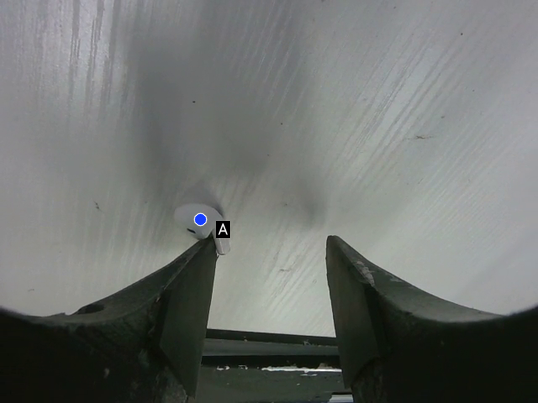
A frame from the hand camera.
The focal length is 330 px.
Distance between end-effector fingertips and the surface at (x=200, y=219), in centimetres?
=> The surface at (x=200, y=219) lies roughly 3.3 cm from the fingertips.
